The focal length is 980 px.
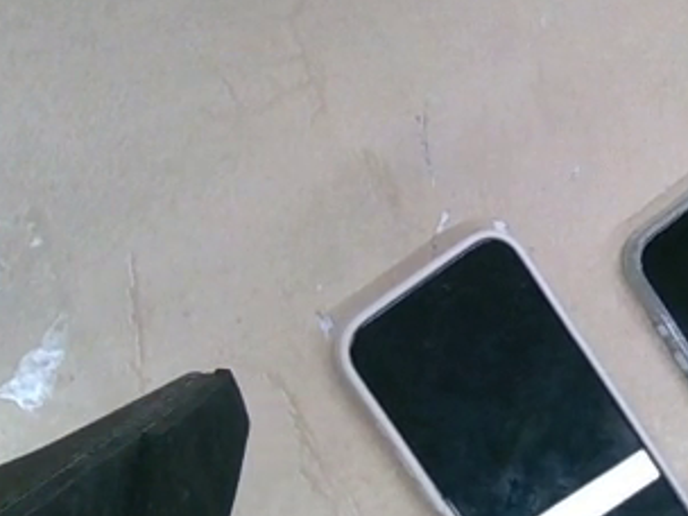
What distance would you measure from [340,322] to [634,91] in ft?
0.474

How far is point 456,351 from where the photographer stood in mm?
331

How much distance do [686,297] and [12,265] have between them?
0.745 feet

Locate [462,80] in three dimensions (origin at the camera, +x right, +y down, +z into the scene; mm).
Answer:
(43, -64, 351)

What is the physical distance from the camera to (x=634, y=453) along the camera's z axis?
1.113 feet

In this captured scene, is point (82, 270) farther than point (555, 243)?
No

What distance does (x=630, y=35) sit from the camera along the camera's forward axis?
1.199ft

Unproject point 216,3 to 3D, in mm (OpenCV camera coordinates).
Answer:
(-41, -85, 337)

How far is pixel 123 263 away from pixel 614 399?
17.1 cm

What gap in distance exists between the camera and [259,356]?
33.0 cm

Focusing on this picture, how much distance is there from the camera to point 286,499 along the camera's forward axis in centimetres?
32.7

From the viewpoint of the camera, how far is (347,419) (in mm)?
333

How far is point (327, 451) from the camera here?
0.331m

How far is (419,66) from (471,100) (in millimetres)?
22

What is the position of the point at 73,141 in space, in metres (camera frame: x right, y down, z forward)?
(-0.081, -0.037, 0.325)

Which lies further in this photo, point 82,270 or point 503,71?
point 503,71

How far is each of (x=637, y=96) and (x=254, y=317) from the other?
166 mm

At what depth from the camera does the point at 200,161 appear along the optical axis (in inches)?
13.07

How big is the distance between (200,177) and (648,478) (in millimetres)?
187

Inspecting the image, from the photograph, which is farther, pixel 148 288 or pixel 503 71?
pixel 503 71

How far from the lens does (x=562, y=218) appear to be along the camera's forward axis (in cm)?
35.4
